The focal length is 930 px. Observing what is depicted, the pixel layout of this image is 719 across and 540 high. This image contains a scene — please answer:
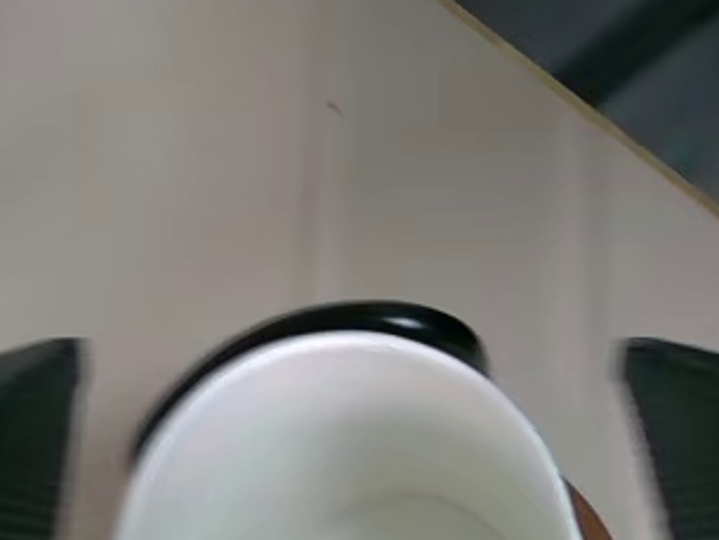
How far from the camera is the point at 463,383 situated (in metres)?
0.157

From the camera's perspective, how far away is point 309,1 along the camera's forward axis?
1.076 ft

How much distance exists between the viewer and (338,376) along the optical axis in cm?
16.5

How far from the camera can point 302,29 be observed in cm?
32.4

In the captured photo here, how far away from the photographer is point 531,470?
6.24 inches

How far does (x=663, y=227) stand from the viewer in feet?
0.914

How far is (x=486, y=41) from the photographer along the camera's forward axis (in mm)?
313

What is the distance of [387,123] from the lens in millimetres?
305

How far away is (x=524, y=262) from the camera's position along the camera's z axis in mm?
281
